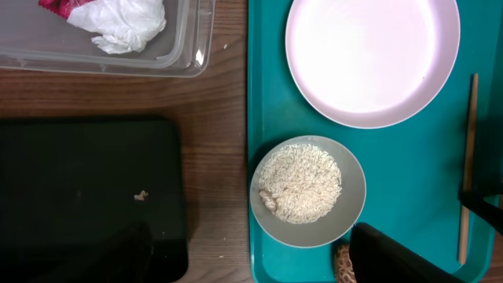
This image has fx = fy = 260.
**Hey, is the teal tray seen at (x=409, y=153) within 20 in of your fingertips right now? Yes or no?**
yes

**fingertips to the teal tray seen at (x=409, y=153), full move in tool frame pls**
right by 7.5 in; down by 3.0 in; forward by 7.9 in

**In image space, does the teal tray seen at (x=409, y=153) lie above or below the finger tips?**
above

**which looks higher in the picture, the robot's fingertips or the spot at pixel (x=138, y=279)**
the robot's fingertips

